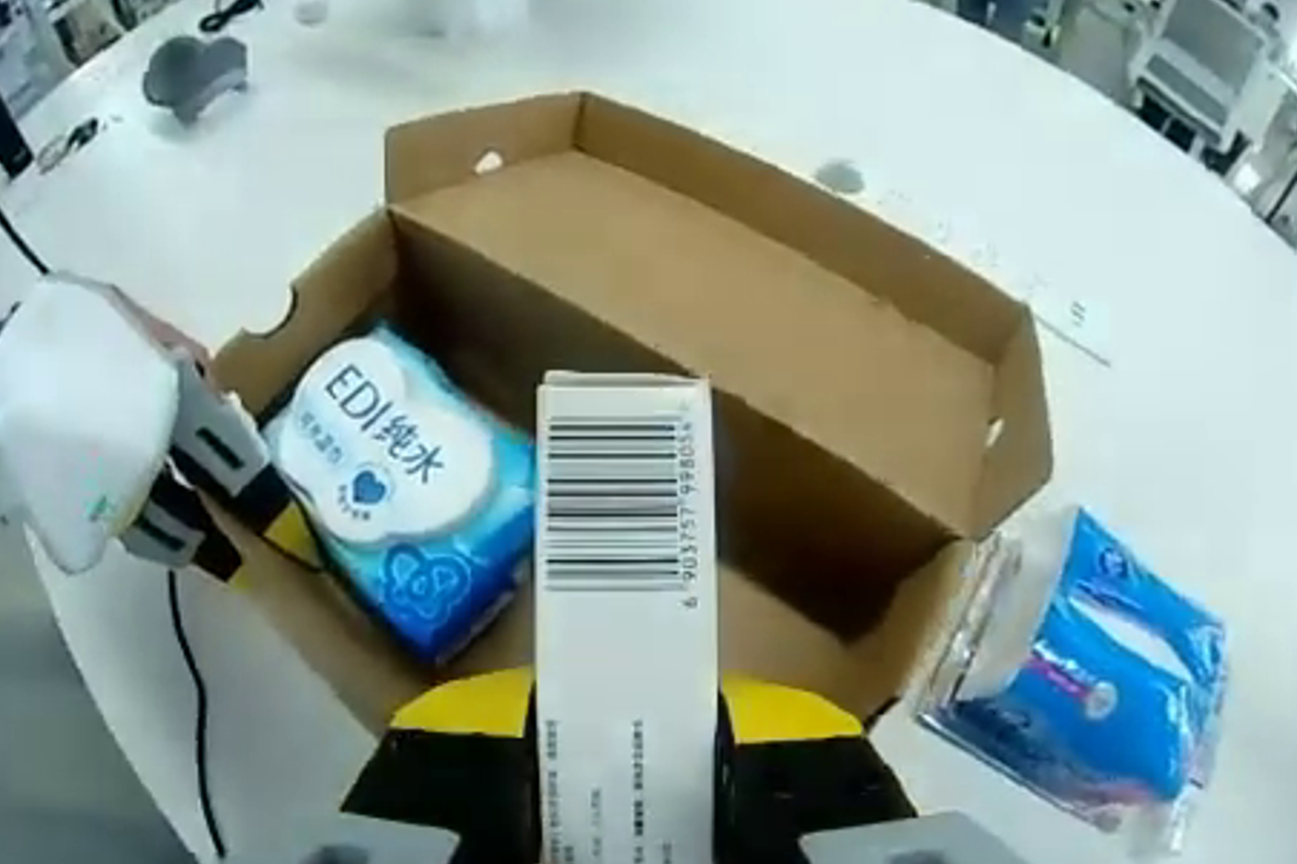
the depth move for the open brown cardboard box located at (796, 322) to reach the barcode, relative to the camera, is closer
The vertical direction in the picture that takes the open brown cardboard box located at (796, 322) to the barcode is down.
